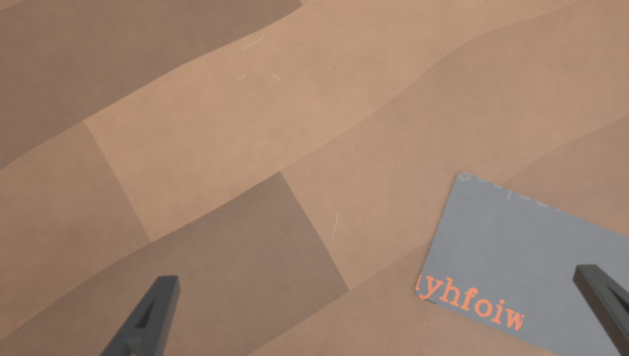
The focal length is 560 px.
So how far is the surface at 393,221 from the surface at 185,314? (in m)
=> 0.089
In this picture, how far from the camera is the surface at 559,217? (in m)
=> 0.224
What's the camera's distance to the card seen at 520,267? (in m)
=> 0.220
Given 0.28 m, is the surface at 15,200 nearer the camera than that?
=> yes
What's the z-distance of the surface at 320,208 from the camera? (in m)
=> 0.223
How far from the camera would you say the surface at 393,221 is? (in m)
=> 0.223
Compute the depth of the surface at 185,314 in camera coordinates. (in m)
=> 0.214
